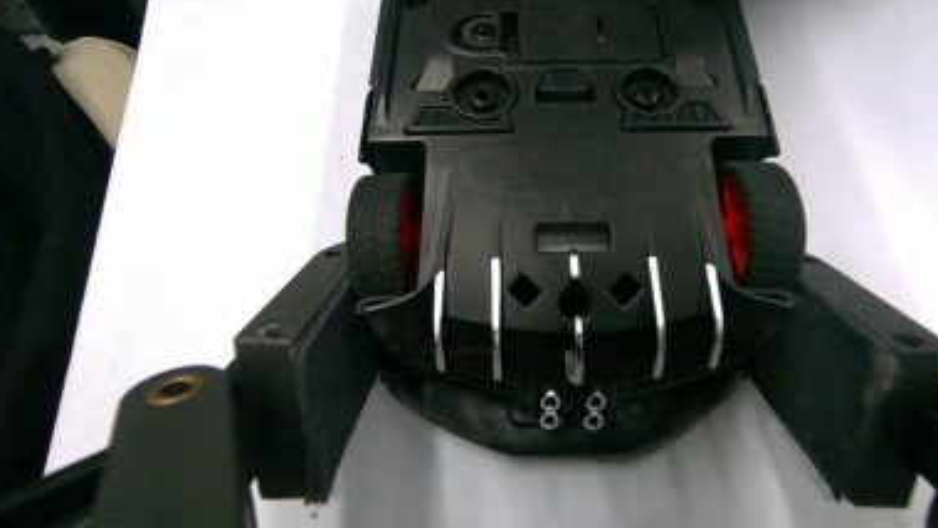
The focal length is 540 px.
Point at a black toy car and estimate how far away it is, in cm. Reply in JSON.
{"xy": [576, 235], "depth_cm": 7.3}
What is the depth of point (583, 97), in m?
0.084
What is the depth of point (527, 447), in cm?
8.3
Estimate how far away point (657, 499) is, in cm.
9.3
